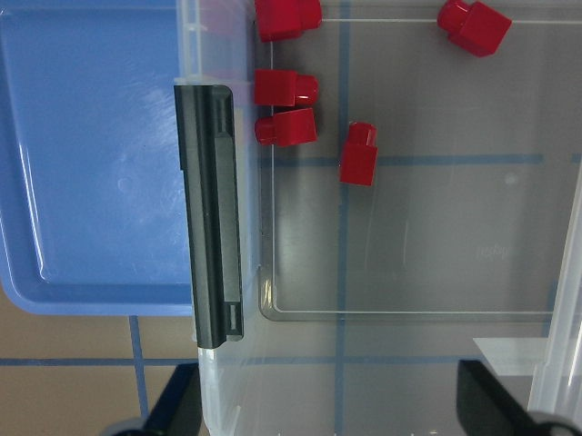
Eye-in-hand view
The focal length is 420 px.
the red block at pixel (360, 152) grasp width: 31 mm
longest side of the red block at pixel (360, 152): 58 mm
